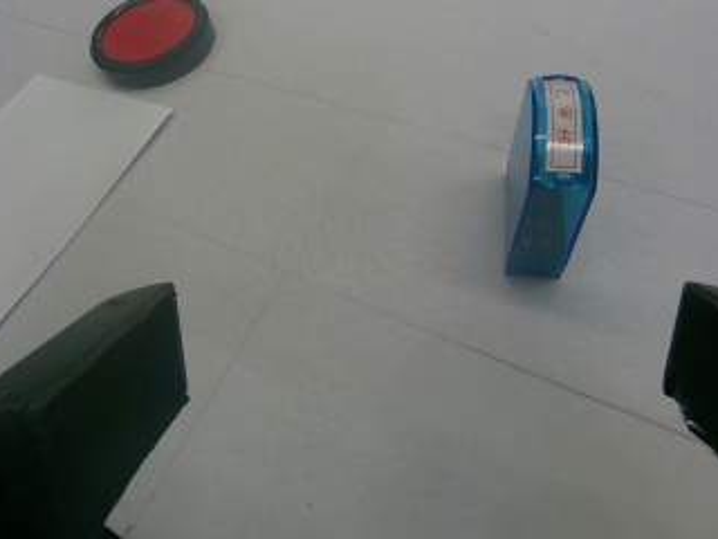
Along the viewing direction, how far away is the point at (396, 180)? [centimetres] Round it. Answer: 22 cm.
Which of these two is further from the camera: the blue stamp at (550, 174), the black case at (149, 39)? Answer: That's the black case.
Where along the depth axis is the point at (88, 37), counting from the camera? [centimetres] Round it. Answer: That's 31 cm.
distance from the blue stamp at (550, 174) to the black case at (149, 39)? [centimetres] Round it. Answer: The distance is about 24 cm.
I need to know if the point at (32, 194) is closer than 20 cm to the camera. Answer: No
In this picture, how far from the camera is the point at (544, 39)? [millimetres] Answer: Around 244 mm.
